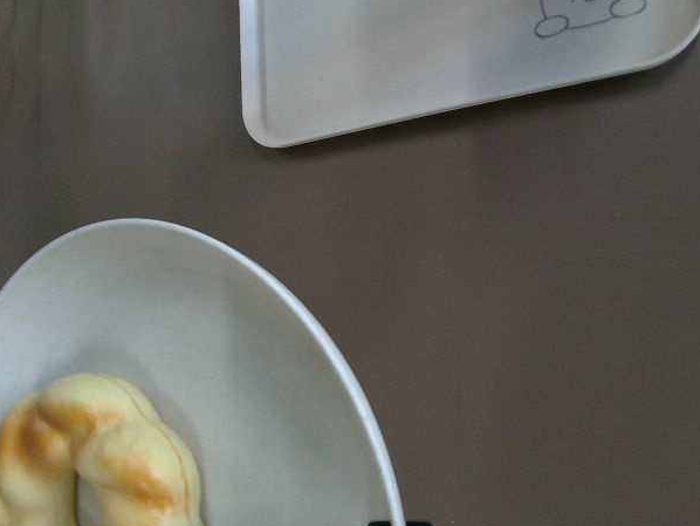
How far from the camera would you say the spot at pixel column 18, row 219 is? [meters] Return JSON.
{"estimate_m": 0.575}
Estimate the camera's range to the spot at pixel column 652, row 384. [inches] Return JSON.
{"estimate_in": 11.4}
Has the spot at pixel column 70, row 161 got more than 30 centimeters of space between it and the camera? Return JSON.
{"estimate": true}
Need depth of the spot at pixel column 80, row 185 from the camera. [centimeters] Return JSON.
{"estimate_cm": 52.9}
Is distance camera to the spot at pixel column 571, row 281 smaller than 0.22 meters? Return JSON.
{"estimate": false}
